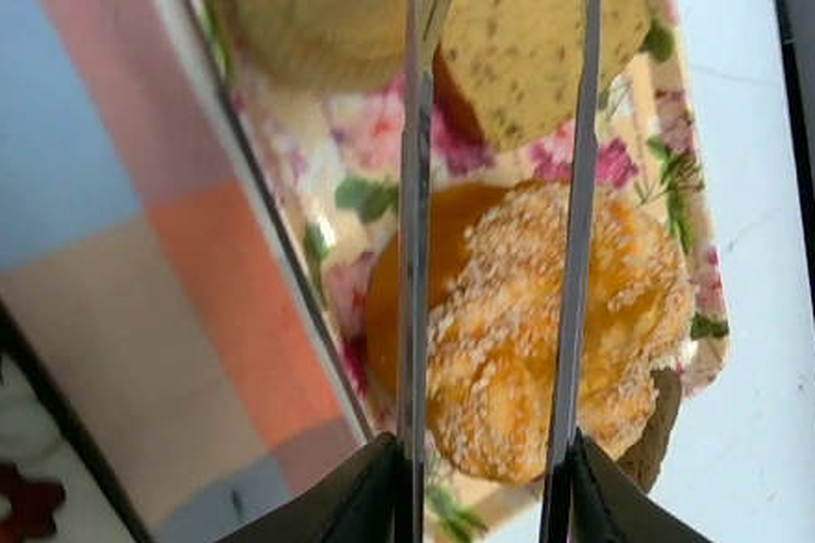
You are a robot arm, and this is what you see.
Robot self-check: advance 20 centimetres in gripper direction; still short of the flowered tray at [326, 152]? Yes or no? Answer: no
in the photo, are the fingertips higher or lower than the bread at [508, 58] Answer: The fingertips are lower in the photo.
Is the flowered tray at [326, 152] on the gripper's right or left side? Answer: Confirmed: left.
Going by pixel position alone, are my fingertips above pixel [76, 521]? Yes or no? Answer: Yes.
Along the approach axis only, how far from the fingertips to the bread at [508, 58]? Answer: That'd be 19.5 centimetres.
